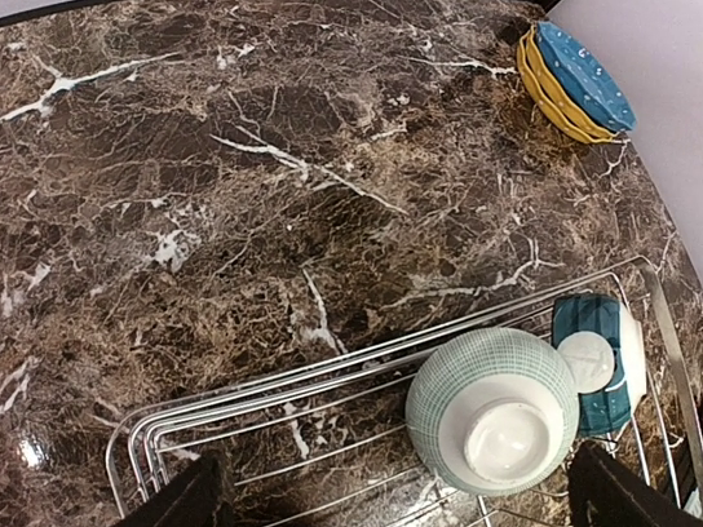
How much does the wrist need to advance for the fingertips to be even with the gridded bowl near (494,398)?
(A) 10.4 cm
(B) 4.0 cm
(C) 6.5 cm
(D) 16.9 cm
A
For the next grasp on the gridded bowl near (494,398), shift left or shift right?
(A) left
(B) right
B
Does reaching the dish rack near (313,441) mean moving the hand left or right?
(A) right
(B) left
B
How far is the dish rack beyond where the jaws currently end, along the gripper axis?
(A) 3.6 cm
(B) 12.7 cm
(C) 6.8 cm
B
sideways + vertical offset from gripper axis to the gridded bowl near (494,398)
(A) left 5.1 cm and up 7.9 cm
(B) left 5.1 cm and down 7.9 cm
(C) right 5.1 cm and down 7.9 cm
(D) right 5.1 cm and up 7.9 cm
C
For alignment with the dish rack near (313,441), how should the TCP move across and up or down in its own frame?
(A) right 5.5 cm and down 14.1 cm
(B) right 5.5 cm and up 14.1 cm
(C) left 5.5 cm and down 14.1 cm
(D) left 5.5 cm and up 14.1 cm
C
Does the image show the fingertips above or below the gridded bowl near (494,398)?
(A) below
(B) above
A
